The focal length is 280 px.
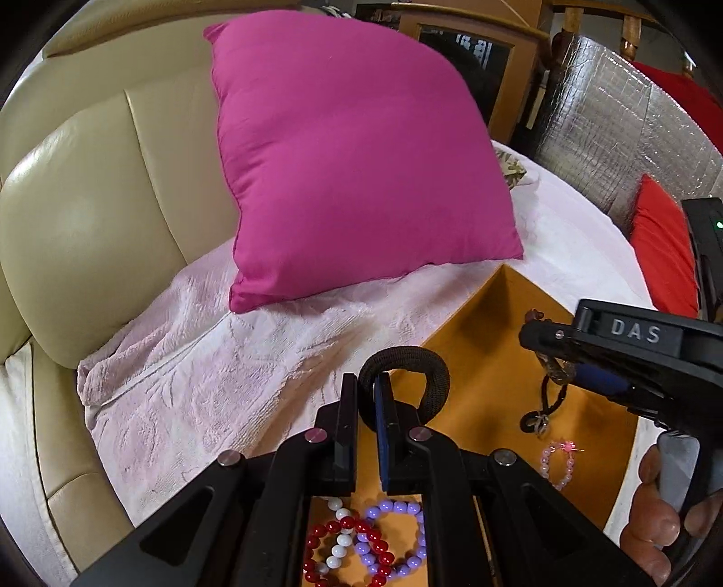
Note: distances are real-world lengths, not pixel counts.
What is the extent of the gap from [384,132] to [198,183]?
0.19 meters

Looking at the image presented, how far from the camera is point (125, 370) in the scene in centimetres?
19.1

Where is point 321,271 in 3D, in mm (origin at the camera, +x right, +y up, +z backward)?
(-33, 33, -232)

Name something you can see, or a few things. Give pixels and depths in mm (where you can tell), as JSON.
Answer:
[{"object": "pink bead bracelet", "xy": [558, 465]}, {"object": "purple bead bracelet", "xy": [398, 542]}, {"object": "red-and-white bead bracelet", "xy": [339, 547]}, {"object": "orange tray", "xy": [493, 384], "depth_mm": 217}, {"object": "magenta cushion", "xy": [353, 154], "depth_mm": 193}, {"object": "silver foil panel", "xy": [633, 113]}]

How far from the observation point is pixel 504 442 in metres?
0.18

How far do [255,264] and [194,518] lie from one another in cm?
20.4

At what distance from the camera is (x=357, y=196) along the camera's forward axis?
0.20 m

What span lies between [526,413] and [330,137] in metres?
0.27

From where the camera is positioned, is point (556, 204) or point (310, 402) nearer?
point (310, 402)

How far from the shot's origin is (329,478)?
0.07 m

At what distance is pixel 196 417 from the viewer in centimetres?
18.1

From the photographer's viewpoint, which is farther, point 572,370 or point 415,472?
point 572,370

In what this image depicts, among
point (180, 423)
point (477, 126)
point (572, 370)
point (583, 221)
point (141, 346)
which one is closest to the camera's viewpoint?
point (572, 370)

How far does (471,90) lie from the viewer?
1.807 feet

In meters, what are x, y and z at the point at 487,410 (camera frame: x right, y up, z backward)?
(0.104, -0.082, -0.201)

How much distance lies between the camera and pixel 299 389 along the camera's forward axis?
0.648 ft

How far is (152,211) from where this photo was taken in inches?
8.10
